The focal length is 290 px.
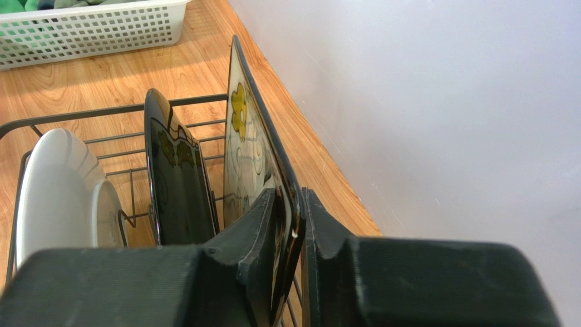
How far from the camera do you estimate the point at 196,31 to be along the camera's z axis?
1.748 feet

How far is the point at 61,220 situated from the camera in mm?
174

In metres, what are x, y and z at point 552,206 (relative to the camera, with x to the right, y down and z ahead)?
(0.185, 0.031, 0.202)

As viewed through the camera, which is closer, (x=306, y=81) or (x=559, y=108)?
(x=559, y=108)

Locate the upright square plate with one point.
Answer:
(249, 142)

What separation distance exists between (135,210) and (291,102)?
28.1 cm

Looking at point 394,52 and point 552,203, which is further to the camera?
point 394,52

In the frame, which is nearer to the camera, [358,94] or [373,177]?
[358,94]

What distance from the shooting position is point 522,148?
206mm

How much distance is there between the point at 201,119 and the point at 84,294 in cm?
43.4

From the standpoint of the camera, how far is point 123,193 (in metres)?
0.37

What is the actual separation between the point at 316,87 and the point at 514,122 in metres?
0.26

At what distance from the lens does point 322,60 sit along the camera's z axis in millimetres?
379

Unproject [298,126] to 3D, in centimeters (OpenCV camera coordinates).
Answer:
(1.9, -5.7, 46.6)

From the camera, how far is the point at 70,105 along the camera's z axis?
0.42 meters

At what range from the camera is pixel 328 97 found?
1.302 ft

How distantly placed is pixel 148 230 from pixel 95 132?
0.550 ft

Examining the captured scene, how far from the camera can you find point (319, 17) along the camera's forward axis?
0.35 metres
